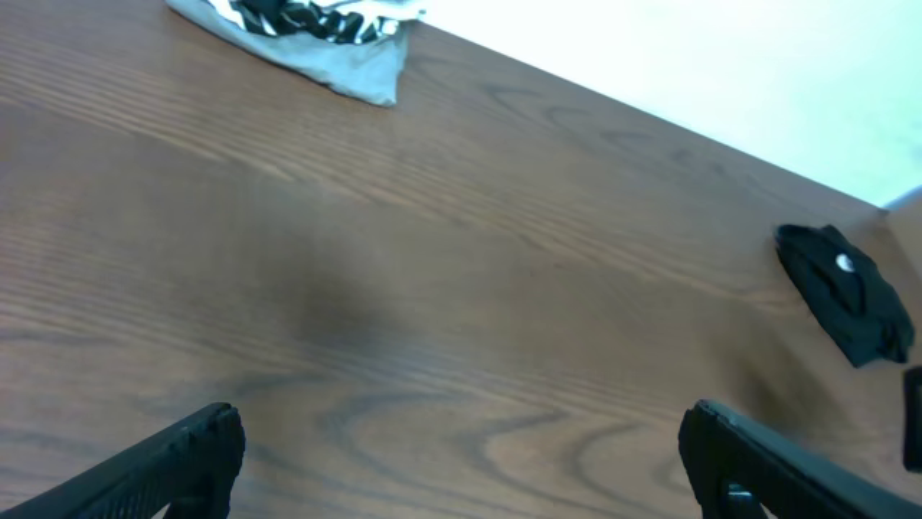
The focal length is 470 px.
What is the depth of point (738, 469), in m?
0.078
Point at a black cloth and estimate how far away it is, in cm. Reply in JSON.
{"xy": [853, 300], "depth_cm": 63.3}
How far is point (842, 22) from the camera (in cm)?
64.5
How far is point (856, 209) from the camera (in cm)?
90.0
